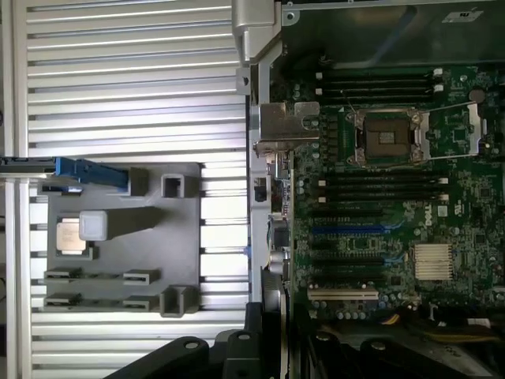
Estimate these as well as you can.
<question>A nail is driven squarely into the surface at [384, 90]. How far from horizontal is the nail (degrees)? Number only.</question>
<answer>88</answer>
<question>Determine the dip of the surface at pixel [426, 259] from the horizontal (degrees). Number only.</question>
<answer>6</answer>
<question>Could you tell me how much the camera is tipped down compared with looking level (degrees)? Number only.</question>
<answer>85</answer>
